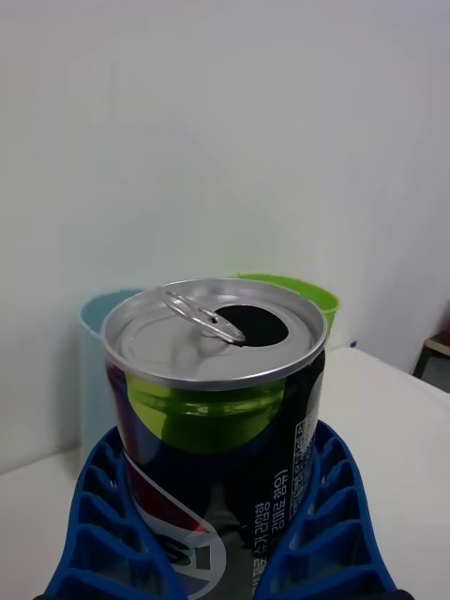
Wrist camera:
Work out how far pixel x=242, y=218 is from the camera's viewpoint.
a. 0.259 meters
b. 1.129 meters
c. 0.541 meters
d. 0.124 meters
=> c
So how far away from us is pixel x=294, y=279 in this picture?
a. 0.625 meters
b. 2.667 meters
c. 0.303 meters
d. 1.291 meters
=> a
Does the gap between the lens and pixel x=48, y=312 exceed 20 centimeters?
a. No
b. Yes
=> b
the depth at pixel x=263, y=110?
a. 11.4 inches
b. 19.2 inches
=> b
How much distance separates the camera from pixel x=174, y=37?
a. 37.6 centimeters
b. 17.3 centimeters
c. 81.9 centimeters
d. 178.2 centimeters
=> a
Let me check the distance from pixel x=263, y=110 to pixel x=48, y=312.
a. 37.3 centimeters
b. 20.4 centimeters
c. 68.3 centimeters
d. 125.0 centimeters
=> a
